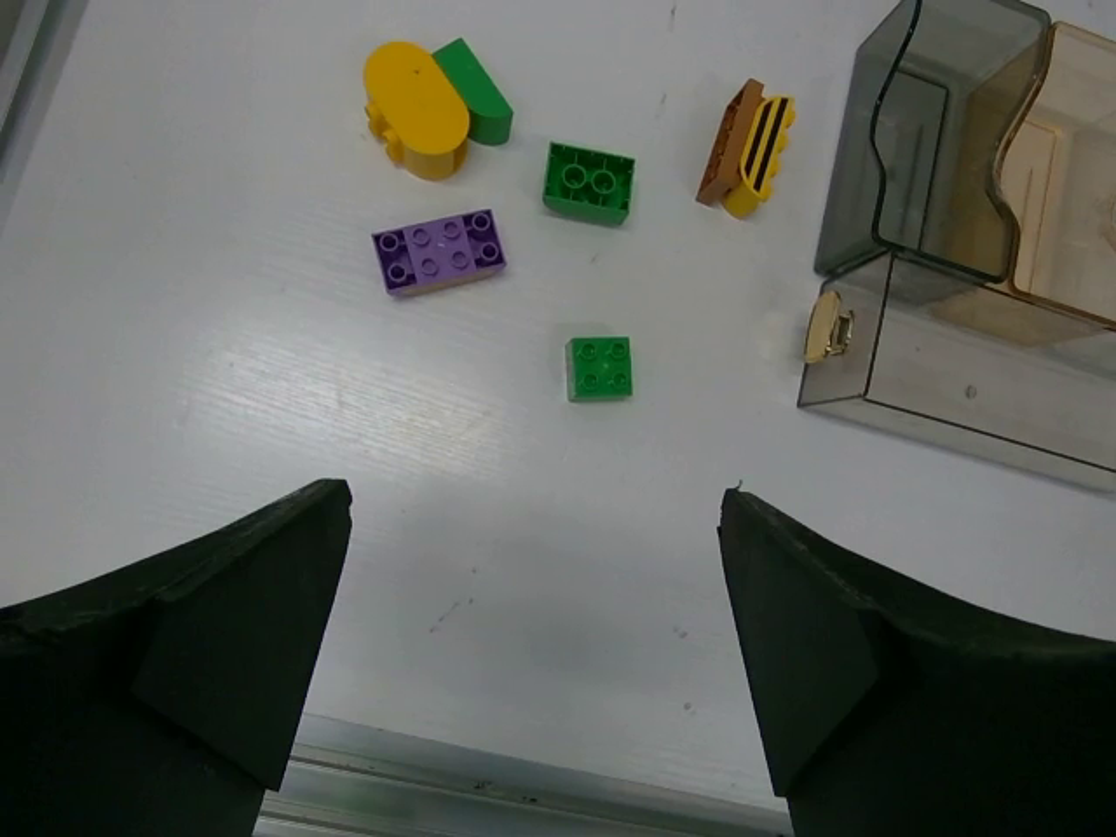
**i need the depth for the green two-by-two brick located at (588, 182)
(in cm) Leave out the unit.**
36.6

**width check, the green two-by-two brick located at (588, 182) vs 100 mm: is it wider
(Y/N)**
N

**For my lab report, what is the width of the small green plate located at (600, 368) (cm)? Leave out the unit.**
3.5

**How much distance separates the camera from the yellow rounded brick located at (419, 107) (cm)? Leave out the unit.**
34.1

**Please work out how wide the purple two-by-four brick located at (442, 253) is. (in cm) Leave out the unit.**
3.4

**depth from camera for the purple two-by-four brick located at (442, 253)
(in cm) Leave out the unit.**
35.1

